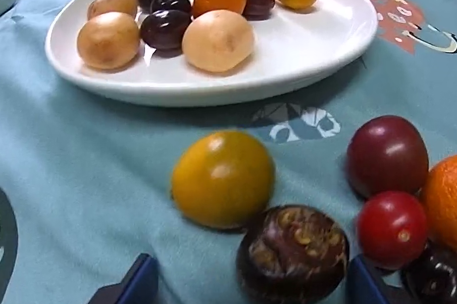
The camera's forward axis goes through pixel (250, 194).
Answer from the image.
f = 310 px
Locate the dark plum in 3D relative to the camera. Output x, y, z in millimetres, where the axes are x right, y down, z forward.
(72, 40, 96)
